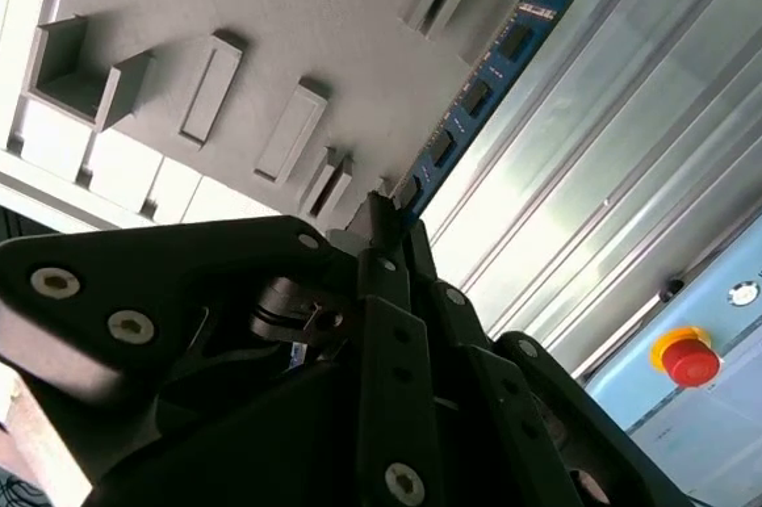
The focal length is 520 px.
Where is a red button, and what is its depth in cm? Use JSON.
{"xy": [690, 361], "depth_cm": 30.8}
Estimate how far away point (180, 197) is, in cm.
31.0
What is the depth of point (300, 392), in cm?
8.2
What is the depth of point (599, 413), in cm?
11.1
